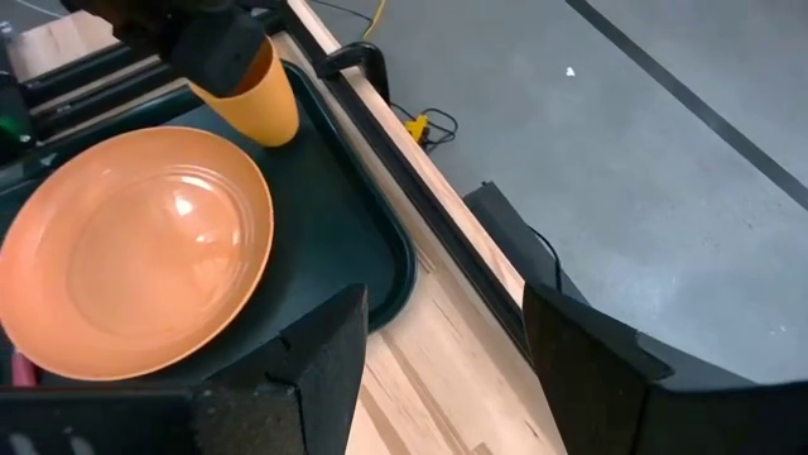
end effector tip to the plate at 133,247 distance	40 centimeters
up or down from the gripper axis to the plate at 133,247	down
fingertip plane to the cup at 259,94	28 centimeters
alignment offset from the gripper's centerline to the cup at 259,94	14 centimeters left, 4 centimeters up
